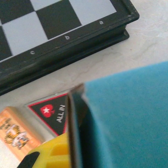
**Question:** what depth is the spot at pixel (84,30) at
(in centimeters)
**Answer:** 14.5 cm

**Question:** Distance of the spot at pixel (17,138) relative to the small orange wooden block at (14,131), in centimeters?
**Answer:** 0.8 cm

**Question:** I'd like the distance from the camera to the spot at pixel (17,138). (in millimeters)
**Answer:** 149 mm

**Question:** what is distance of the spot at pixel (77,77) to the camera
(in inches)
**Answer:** 6.9 in

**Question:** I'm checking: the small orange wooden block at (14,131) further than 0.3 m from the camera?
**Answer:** no

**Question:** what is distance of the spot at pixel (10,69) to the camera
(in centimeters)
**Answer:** 13.8 cm

